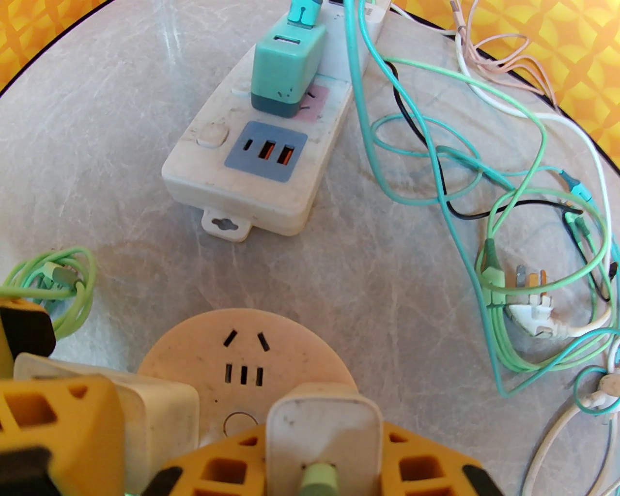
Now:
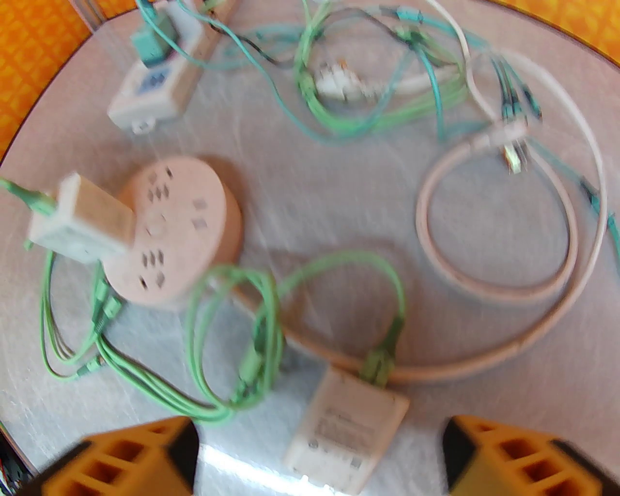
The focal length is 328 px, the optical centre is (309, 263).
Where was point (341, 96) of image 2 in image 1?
[532, 331]
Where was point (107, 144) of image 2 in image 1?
[143, 211]
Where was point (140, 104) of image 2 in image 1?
[238, 196]
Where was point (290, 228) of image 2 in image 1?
hidden
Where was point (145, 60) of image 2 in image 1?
[260, 94]
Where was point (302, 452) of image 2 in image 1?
out of view
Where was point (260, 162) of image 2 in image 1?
[419, 393]
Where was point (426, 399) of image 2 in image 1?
out of view
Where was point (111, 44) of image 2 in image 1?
[172, 8]
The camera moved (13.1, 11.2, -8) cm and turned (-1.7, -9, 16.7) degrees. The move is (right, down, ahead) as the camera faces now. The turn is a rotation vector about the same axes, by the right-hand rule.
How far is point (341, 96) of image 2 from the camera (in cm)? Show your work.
In image 1: (532, 331)
Lens distortion: too large to triangulate
Depth ≈ 20.7 cm
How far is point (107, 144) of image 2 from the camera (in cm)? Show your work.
In image 1: (143, 211)
Lens distortion: too large to triangulate
Depth ≈ 26.3 cm
